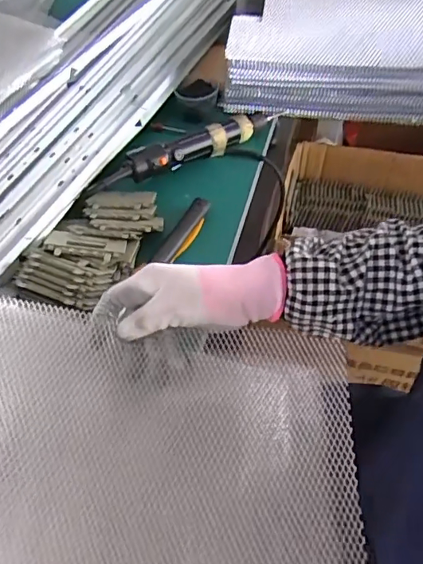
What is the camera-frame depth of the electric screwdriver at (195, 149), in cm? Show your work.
Edge pixels: (86, 192), (281, 114)
Physical span across the view ≈ 27.8 cm
Span in the image = sqrt((281 - 86)^2 + (192 - 114)^2) = 210 px
Focal length ≈ 500 px
Depth = focal length * physical span / span in the image = 500 * 27.8 / 210 = 66.2 cm
